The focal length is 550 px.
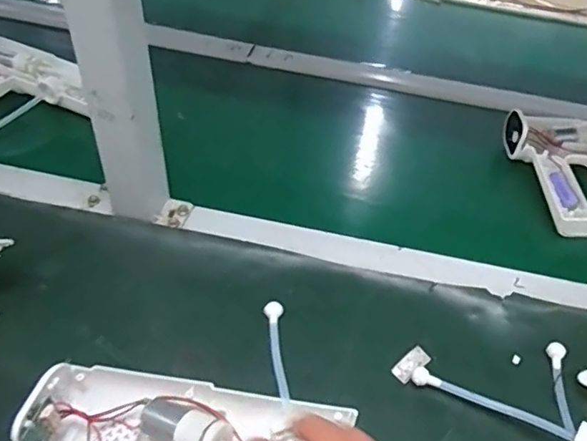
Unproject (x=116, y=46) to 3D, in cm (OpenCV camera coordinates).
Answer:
(-13.3, -13.2, 42.3)

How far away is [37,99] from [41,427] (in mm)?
412

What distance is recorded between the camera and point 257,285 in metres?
0.482

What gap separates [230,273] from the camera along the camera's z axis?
1.615 ft

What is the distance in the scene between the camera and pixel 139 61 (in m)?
0.443

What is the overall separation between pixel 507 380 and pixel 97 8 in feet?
1.388

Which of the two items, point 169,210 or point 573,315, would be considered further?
point 169,210

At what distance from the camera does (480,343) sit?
468 mm

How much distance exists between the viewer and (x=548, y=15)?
100.3 cm

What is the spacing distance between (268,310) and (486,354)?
0.612ft

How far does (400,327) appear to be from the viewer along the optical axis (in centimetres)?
47.2

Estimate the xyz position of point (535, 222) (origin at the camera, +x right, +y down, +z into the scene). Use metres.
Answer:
(0.267, 0.002, 0.598)

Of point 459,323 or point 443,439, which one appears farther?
point 459,323

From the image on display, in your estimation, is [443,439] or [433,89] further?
[433,89]

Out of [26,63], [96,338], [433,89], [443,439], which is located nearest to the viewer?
[443,439]

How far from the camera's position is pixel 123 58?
432 mm

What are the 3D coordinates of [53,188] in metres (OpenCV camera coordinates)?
(-0.244, -0.033, 0.582)

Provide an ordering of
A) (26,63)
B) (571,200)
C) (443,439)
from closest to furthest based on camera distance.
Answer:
1. (443,439)
2. (571,200)
3. (26,63)

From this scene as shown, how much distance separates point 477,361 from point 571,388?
0.241 feet

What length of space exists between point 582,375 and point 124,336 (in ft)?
1.211

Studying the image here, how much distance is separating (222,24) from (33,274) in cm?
60.4

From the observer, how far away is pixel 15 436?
13.84 inches

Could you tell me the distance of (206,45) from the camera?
0.789 m
